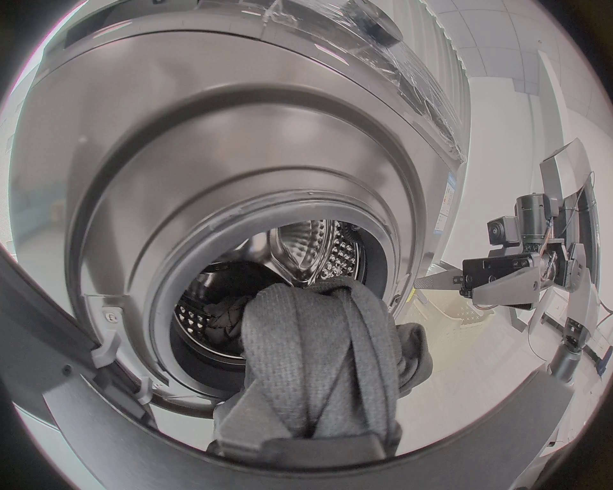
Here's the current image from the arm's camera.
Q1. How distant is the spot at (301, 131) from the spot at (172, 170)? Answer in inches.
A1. 3 inches.

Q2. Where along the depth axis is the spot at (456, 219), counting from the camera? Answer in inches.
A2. 67 inches.

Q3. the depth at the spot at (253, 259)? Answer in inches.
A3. 17 inches.

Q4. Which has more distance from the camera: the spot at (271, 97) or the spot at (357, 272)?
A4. The spot at (357, 272).

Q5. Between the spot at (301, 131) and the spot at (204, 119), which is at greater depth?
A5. The spot at (301, 131).

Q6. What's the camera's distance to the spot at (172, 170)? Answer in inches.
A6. 3 inches.

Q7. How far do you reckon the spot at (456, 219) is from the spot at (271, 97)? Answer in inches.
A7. 103 inches.

